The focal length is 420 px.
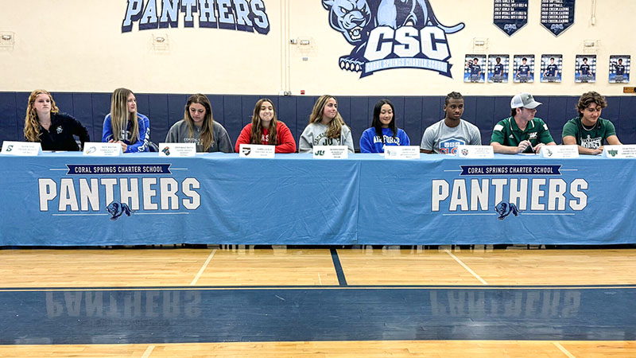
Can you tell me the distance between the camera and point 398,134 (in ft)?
13.1

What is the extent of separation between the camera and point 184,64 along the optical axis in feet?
22.4

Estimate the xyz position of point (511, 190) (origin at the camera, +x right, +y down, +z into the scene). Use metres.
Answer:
(1.45, 0.09, 3.16)

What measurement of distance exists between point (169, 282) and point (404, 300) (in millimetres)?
1410

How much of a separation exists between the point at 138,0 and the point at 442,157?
228 inches

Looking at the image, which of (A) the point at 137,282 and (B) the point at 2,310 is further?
(A) the point at 137,282

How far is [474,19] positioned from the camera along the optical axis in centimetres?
690

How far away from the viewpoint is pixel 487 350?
5.94 ft

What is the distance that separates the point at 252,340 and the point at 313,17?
6.02 metres

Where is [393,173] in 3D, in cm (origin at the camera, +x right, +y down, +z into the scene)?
(56, -4, 314)

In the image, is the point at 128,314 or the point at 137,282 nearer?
the point at 128,314

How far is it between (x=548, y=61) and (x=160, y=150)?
21.3 ft

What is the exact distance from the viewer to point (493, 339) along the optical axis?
6.27 feet

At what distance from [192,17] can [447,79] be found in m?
4.26

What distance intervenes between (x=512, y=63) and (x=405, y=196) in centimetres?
500

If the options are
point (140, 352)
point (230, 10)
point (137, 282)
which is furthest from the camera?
point (230, 10)

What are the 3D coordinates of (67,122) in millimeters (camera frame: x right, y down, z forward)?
(-2278, -518, 3836)

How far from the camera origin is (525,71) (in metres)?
6.95

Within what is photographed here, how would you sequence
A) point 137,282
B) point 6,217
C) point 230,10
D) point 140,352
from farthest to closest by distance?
1. point 230,10
2. point 6,217
3. point 137,282
4. point 140,352

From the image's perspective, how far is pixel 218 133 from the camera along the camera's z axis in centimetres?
380

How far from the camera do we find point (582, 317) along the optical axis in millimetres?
2135

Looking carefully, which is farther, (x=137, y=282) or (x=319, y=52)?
(x=319, y=52)

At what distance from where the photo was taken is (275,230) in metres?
3.20
